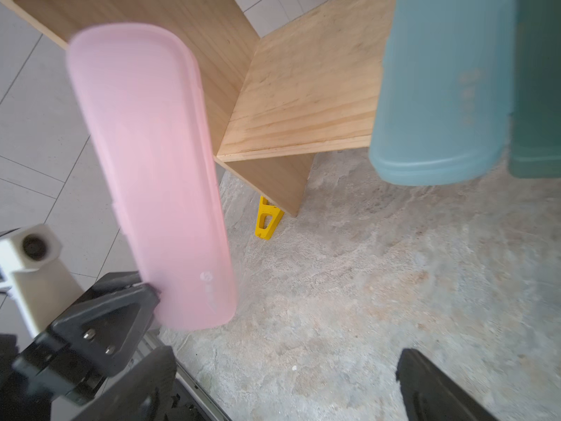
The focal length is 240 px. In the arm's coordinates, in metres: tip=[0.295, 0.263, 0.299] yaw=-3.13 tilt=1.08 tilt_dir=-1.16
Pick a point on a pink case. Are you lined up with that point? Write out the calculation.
Pink case: at (132, 66)
Spot straight below the gripper: (420, 356)
Offset right in the picture ≈ -0.063 m
Offset up in the picture ≈ 0.144 m
Picture right, in the arm's axes = (cos(yaw), sin(yaw)) = (cos(-3.13), sin(-3.13)) = (-1.000, -0.012)
Picture up, in the arm's axes = (-sin(yaw), cos(yaw)) = (0.012, -1.000)
Move = offset right · picture right + offset up · picture up = -0.063 · (-1.000, -0.012) + 0.144 · (0.012, -1.000) = (0.065, -0.143) m
Goal = tip + move = (0.295, 0.263) + (0.065, -0.143) = (0.360, 0.120) m
Distance to move = √(0.065² + (-0.143)²) = 0.157 m
Lined up (within 0.02 m)? 0.157 ≥ 0.02, so no
